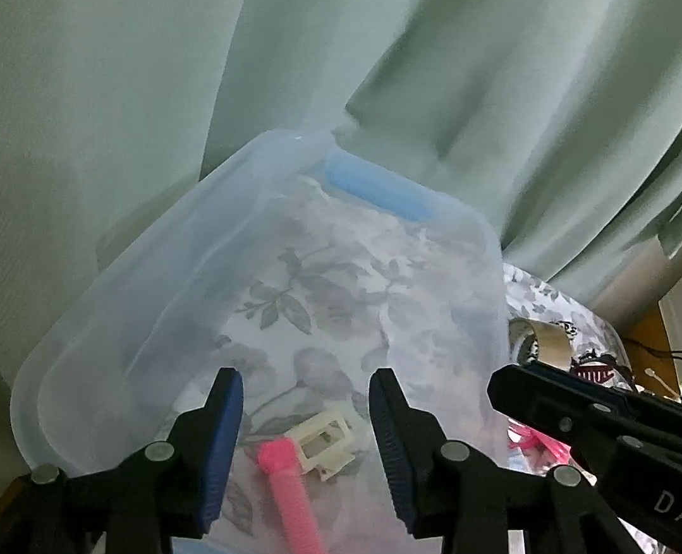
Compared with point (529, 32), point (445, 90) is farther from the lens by 88 mm.
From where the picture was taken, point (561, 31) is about 314 mm away.
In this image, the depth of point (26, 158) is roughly 113 mm.
